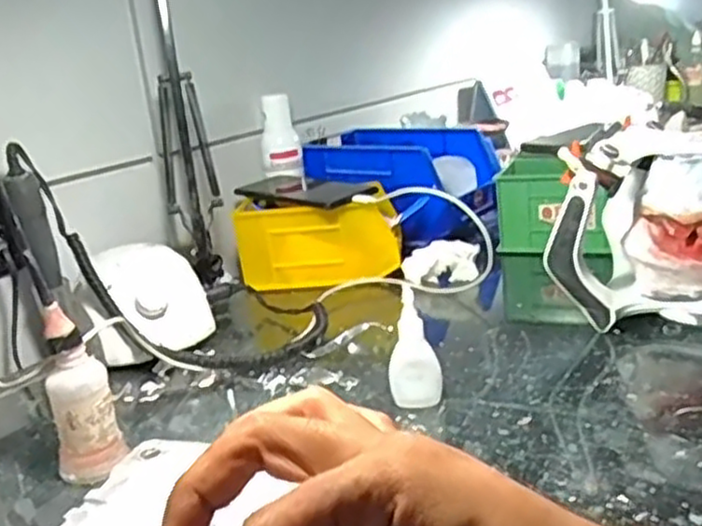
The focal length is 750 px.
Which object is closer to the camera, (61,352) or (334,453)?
(334,453)

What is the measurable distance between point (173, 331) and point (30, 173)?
17.8 centimetres

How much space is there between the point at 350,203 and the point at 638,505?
1.400 feet

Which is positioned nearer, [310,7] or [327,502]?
[327,502]

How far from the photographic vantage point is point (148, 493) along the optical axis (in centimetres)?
38.2

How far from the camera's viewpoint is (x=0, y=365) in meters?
0.674

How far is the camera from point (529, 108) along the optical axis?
1.370 m

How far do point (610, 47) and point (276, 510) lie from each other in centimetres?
158.3

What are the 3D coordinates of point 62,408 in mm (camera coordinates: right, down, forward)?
(-181, 91, 466)

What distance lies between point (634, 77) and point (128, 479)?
4.889ft

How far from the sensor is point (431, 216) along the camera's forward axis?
0.845 m

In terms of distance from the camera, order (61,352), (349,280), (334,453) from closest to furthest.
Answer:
(334,453)
(61,352)
(349,280)

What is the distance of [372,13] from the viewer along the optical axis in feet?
5.140

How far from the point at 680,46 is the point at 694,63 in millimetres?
72

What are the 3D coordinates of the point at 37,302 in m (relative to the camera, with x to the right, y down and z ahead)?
(-0.280, 0.035, 0.666)

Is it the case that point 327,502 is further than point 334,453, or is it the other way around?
point 334,453

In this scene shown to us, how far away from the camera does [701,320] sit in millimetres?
601

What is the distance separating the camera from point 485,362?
1.899 ft

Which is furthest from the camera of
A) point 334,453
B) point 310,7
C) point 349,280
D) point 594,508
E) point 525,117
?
point 310,7

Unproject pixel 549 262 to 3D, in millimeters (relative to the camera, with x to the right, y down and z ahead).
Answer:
(157, 0, 591)

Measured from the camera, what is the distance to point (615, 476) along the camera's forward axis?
1.388 feet

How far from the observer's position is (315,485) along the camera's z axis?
0.220m

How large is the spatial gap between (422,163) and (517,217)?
4.79 inches
